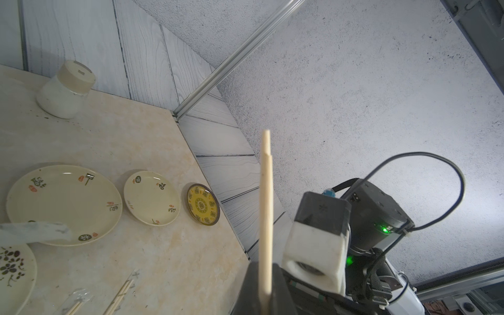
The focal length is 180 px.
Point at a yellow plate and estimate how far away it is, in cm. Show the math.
Location: (202, 200)
Edges: (195, 184), (210, 225)
Apparent size = √((210 − 195)² + (225 − 184)²) = 44 px
True size ≈ 14.5 cm
Distance from the camera = focal length × true size ÷ apparent size = 180 × 14.5 ÷ 44 = 59.3 cm
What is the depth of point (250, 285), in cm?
7.3
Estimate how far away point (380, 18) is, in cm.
56.4
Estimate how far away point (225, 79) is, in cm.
74.3
